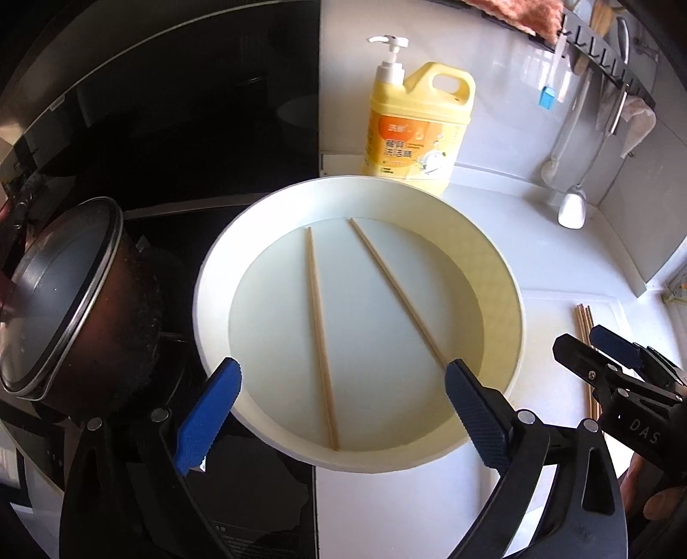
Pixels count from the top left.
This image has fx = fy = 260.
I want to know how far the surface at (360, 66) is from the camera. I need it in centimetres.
The surface at (360, 66) lies at roughly 27.9 cm from the camera.
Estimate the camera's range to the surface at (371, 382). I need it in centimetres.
The surface at (371, 382) has a depth from the camera of 21.3 cm.
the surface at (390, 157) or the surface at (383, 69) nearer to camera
In the comparison between the surface at (390, 157) and the surface at (383, 69), the closer to the camera is the surface at (383, 69).
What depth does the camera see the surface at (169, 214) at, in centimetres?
The surface at (169, 214) has a depth from the camera of 36.2 cm.
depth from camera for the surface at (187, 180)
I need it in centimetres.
The surface at (187, 180) is at a depth of 33.3 cm.
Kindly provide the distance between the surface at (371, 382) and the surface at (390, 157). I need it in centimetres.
The segment joining the surface at (371, 382) and the surface at (390, 157) has a length of 28.1 cm.
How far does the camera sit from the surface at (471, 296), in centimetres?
The z-distance from the camera to the surface at (471, 296) is 26.9 cm.
